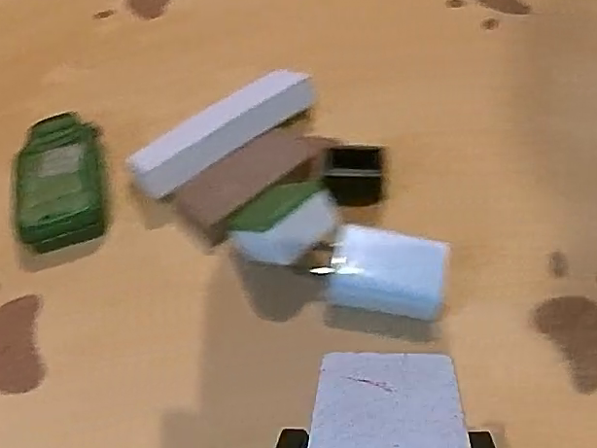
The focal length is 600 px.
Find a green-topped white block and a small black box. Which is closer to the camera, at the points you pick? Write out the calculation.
Green-topped white block: at (284, 223), depth ≈ 21.4 cm
Small black box: at (357, 174), depth ≈ 24.5 cm
Compare the depths: 21.4 < 24.5
Closer to the camera: green-topped white block
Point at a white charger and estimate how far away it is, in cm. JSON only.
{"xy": [391, 271], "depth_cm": 22.7}
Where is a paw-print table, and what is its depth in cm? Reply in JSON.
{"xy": [284, 23], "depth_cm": 31.7}
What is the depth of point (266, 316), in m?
0.235
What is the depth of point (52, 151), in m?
0.237
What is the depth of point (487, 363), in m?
0.237
